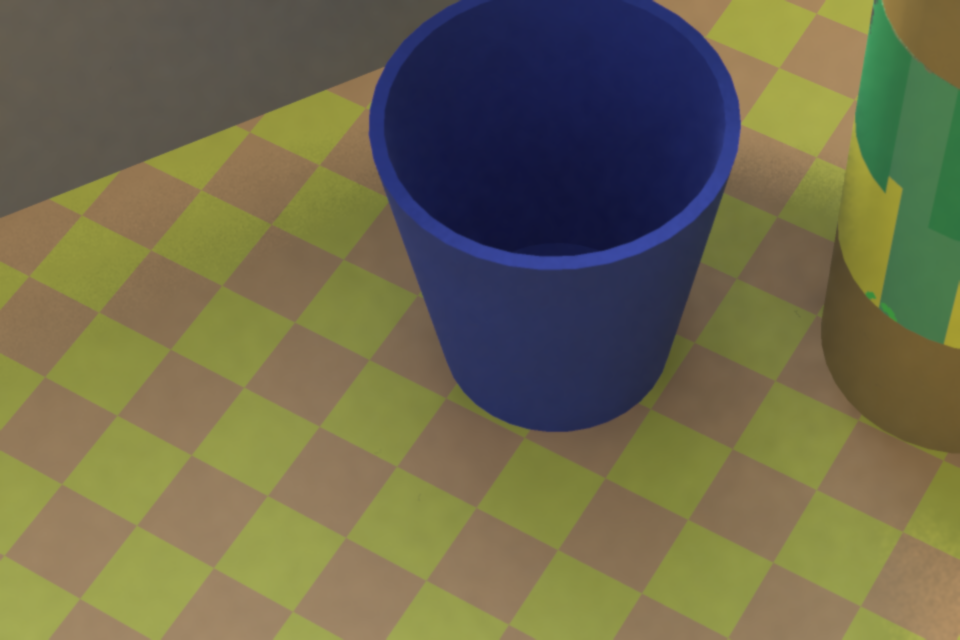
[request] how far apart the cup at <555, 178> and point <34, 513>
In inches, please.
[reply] Roughly 5.3 inches.
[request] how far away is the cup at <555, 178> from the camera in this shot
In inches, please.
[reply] The cup at <555, 178> sits about 19.6 inches away.
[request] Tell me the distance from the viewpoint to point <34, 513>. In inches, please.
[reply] I'd estimate 19.0 inches.
